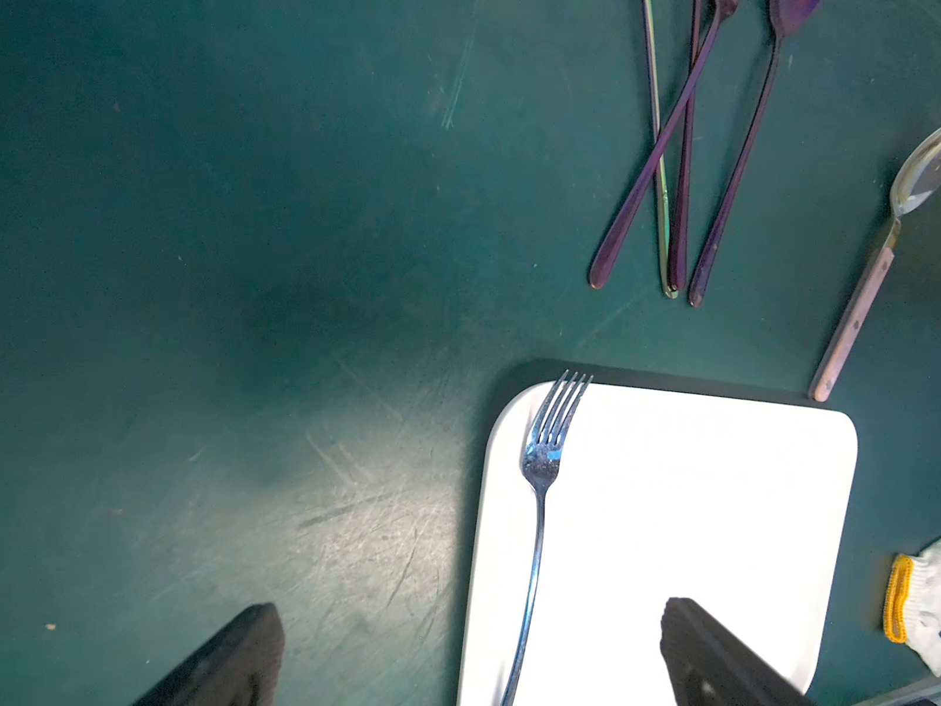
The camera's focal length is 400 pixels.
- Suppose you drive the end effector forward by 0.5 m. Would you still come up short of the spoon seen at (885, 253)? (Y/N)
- N
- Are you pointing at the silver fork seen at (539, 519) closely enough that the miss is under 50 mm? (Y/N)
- N
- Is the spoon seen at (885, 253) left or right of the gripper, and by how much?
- Just about 300 mm right.
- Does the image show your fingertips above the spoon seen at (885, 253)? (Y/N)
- N.
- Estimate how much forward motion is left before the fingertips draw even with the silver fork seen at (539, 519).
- Close to 84 mm.
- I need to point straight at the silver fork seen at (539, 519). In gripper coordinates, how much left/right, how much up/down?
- The gripper should go 33 mm right and 71 mm down.
